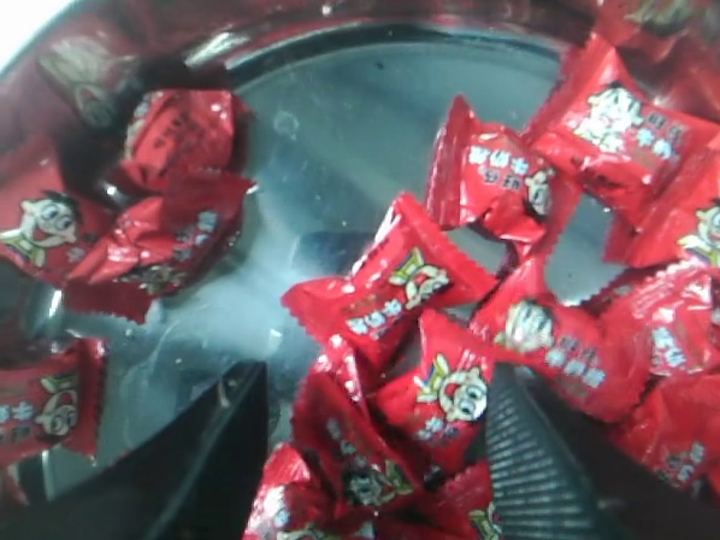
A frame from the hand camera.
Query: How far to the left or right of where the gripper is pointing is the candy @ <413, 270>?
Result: right: 0.007m
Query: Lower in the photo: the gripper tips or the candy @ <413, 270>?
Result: the gripper tips
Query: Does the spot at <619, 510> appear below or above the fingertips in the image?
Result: below
